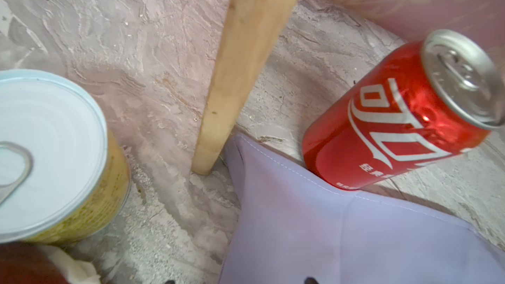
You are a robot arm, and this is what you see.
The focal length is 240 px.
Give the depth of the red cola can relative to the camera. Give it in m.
0.112 m
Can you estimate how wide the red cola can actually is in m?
0.059 m
